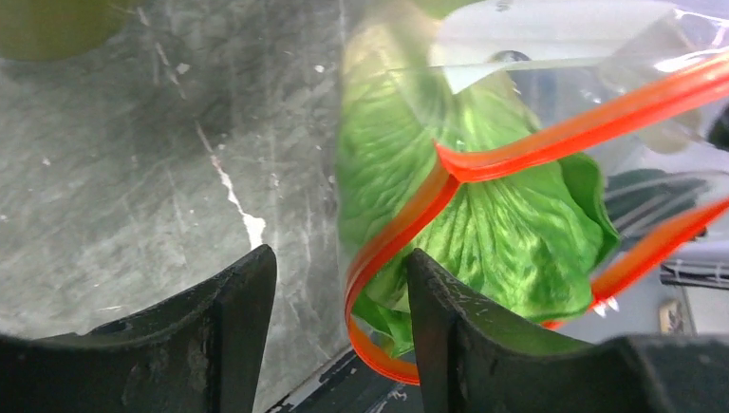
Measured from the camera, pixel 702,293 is 83.0 cm away.
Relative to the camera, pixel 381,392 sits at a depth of 36.9 cm.
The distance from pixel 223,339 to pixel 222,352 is 0.3 cm.
